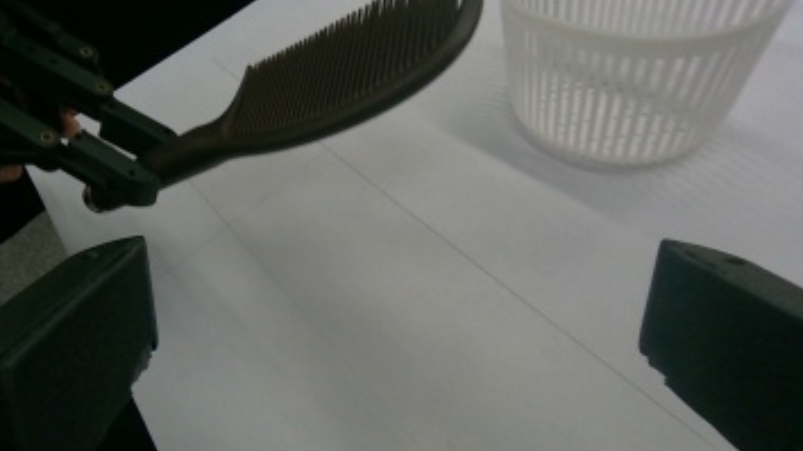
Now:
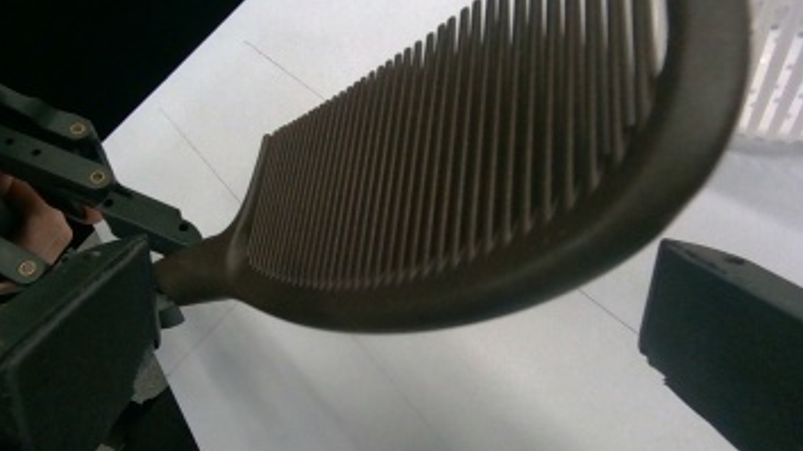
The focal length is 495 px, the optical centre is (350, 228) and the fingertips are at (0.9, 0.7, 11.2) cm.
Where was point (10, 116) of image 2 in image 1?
[33, 31]
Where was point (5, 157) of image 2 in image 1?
[26, 59]
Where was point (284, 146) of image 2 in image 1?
[269, 67]
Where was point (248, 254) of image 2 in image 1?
[237, 127]
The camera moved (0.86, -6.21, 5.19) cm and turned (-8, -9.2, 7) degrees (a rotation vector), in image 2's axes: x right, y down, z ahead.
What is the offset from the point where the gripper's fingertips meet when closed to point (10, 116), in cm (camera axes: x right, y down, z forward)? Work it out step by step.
In image 1: (33, 31)
Lens distortion: small
With the camera's turn undone = (33, 31) rotated by (8, 9.2, -7) degrees = (96, 3)
Disparity in y = 3 - 116 = -113 px
Pixels from centre = 3 - 228 = -225 px
Depth = (focal length * move down - pixels from centre * move ahead) / disparity = (495 * (-6.21) - (-225) * 5.19) / (-113) = (-3073.95 - (-1167.75)) / (-113) = -1906.2 / (-113) = 16.9 cm
Right of the camera ≈ -11.8 cm
Down from the camera ≈ -3.8 cm
From the fingertips = (right, down, depth) - fingertips = (-11.8, -3.8, 16.9) - (0.9, 0.7, 11.2) = (-12.7, -4.5, 5.7) cm
If I closed now, would that point be between the fingertips? no
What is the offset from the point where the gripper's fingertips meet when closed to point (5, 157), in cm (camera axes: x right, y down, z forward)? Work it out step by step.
In image 1: (26, 59)
Lens distortion: small
With the camera's turn undone = (26, 59) rotated by (8, 9.2, -7) degrees = (96, 33)
Disparity in y = 33 - 157 = -124 px
Pixels from centre = 33 - 228 = -195 px
Depth = (focal length * move down - pixels from centre * move ahead) / disparity = (495 * (-6.21) - (-195) * 5.19) / (-124) = (-3073.95 - (-1012.05)) / (-124) = -2061.9 / (-124) = 16.6 cm
Right of the camera = (x - centre x) * depth / focal length = (5 - 350) * 16.6 / 495 = -11.6 cm
Down from the camera = (y - centre y) * depth / focal length = (157 - 228) * 16.6 / 495 = -2.4 cm
From the fingertips = (right, down, depth) - fingertips = (-11.6, -2.4, 16.6) - (0.9, 0.7, 11.2) = (-12.5, -3.1, 5.4) cm
If I closed now, would that point be between the fingertips? no
